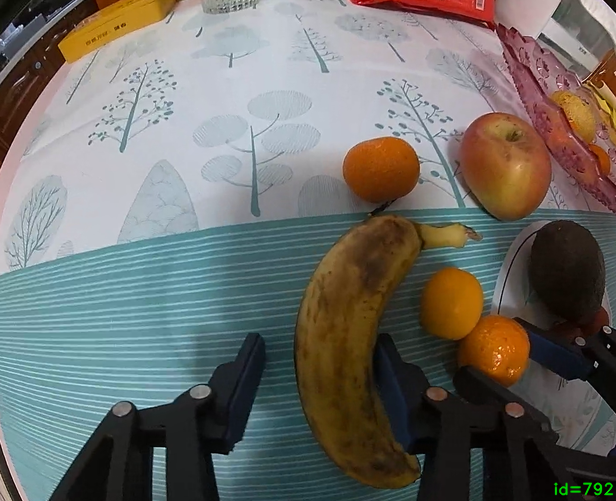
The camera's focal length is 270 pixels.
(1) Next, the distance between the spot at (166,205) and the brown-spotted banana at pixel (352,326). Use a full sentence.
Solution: Between the spot at (166,205) and the brown-spotted banana at pixel (352,326), the distance is 0.123 m.
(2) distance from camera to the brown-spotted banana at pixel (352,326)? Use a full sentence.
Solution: The brown-spotted banana at pixel (352,326) has a depth from the camera of 0.100 m.
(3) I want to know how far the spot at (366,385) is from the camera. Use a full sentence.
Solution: The distance from the camera to the spot at (366,385) is 0.095 m.
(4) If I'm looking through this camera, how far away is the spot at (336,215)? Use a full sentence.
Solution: Measured from the camera, the spot at (336,215) is 0.148 m away.
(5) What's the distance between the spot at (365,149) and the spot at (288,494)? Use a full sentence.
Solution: The distance separating the spot at (365,149) and the spot at (288,494) is roughly 0.179 m.
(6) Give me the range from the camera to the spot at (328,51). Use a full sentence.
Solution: The distance between the camera and the spot at (328,51) comes out to 0.203 m.
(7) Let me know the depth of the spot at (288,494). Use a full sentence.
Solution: The spot at (288,494) lies at roughly 0.099 m from the camera.
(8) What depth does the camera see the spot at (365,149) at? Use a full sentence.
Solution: Along the camera's viewing axis, the spot at (365,149) is 0.124 m out.
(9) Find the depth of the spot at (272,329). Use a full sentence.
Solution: The camera is separated from the spot at (272,329) by 0.127 m.
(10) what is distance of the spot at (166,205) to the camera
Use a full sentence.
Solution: The depth of the spot at (166,205) is 0.145 m.
